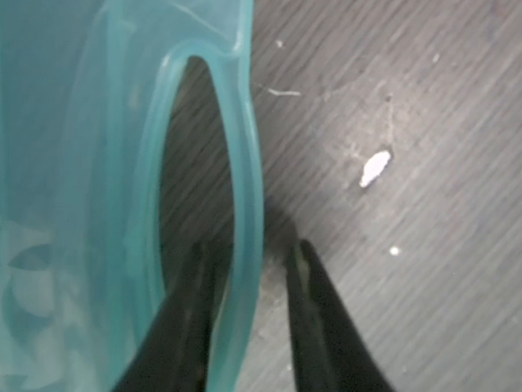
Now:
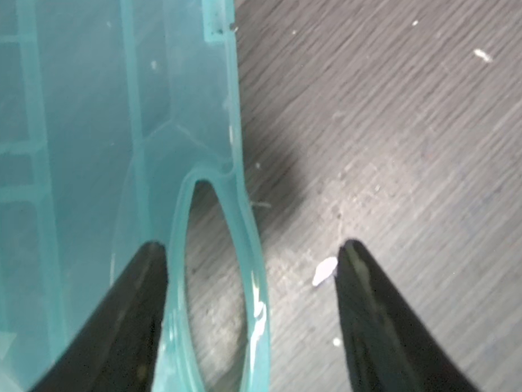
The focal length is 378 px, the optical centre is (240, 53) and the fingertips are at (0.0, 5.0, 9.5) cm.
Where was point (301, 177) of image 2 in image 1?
[336, 54]
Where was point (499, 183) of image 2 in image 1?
out of view
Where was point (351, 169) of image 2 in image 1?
[401, 38]
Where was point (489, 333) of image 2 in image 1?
out of view
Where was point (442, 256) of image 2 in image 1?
out of view
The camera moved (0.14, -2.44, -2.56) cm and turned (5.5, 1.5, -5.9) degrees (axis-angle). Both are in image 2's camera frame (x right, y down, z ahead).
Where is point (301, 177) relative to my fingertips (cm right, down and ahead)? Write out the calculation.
Same point in image 1: (336, 54)
Lens distortion: small, but non-square pixels can throw off triangulation
Depth ≈ 11.5 cm
Right of the camera ≈ 1.8 cm
Down from the camera ≈ 3.5 cm
Offset = (right, down, depth) − fingertips = (1.8, 3.5, 11.5) − (0.0, 5.0, 9.5) = (1.8, -1.5, 2.0) cm
Between the fingers? no
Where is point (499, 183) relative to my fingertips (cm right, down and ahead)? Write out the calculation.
Same point in image 1: out of view, so can't triangulate
Depth ≈ 12.0 cm
Right of the camera ≈ 8.2 cm
Down from the camera ≈ 3.9 cm
Offset = (right, down, depth) − fingertips = (8.2, 3.9, 12.0) − (0.0, 5.0, 9.5) = (8.2, -1.1, 2.5) cm
Between the fingers? no
